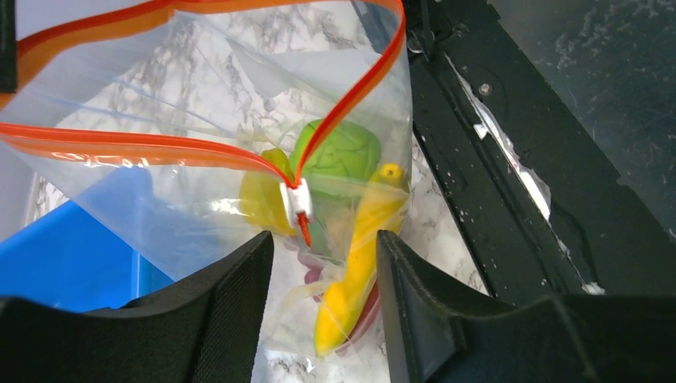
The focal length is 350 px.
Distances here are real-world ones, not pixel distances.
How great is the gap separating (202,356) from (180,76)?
618 millimetres

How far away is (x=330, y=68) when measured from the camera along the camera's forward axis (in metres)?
0.43

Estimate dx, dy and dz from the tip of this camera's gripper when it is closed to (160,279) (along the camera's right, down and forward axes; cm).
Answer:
(-14.7, 5.3, 14.4)

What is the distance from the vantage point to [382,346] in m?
0.30

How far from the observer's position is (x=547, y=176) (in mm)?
285

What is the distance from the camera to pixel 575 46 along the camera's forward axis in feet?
1.02

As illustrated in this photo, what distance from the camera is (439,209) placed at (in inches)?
12.55

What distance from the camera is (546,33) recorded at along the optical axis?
32.6 centimetres

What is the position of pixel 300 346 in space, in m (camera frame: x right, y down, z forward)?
(-0.040, 0.146, 0.334)

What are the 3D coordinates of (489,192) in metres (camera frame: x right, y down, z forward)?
(0.131, -0.003, 0.304)

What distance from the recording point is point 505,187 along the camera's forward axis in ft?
0.99

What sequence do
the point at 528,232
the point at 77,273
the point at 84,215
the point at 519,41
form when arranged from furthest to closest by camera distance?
the point at 77,273 > the point at 84,215 > the point at 519,41 > the point at 528,232

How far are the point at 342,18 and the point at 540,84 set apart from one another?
269mm

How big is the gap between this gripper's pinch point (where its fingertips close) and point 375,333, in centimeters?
19.3

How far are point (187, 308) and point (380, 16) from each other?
0.44 meters

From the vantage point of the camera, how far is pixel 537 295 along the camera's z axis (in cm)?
26.4

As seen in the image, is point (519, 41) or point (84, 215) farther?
point (84, 215)

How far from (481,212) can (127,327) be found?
29.9 centimetres

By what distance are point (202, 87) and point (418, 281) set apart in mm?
551

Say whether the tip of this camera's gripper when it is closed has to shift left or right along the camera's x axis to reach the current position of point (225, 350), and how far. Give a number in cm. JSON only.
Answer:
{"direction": "left", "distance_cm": 2.1}

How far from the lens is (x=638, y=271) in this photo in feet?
0.79

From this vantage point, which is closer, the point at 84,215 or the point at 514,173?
the point at 514,173

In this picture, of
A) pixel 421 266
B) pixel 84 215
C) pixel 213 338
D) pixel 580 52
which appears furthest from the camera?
pixel 84 215

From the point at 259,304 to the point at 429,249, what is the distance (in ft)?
0.73

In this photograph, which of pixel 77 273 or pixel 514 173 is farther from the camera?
pixel 77 273

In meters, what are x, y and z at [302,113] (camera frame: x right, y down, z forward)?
(-0.048, -0.102, 0.430)

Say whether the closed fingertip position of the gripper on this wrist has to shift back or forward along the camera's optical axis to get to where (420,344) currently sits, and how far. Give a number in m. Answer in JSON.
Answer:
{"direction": "back", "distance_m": 0.078}
